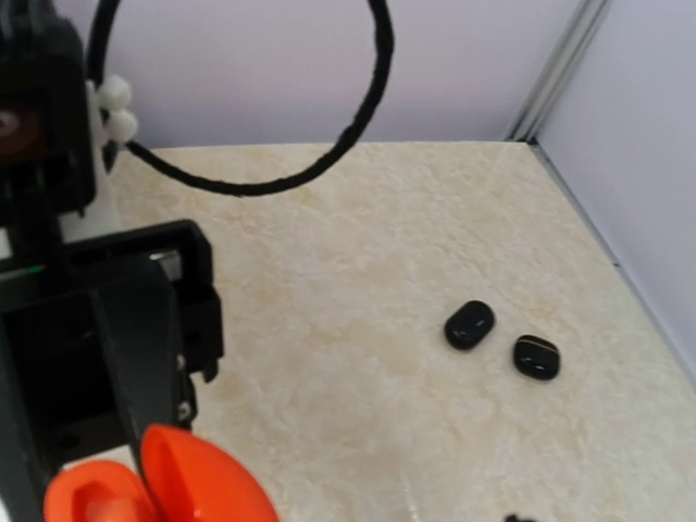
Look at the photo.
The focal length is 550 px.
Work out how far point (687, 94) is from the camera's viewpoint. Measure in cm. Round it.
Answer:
62 centimeters
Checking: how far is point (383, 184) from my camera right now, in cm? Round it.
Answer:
70 centimeters
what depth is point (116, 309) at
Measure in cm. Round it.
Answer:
13 centimeters
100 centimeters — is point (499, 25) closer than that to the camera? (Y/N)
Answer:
Y
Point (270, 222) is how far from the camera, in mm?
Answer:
609 millimeters
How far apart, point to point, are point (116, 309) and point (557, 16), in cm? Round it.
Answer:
80 centimeters
